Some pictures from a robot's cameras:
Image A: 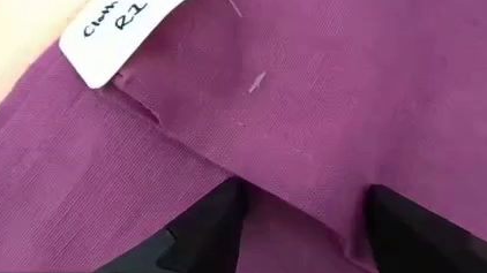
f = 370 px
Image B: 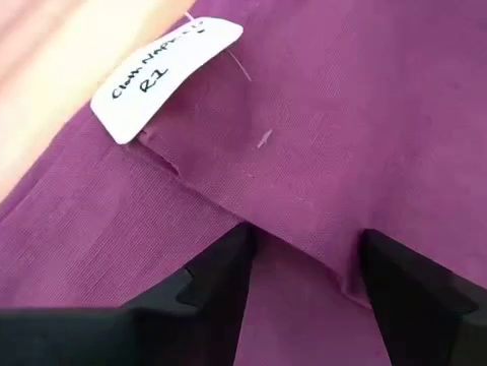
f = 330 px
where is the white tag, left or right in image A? Left.
